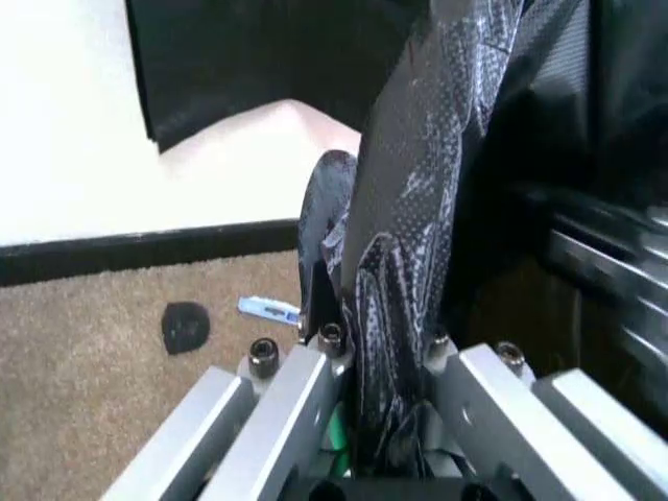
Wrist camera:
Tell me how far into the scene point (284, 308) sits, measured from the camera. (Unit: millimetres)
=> 529mm
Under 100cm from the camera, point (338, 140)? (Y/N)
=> Y
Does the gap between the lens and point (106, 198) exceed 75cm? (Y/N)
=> N
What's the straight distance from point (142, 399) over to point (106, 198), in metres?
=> 0.186m
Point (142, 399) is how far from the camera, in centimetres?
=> 41.0cm
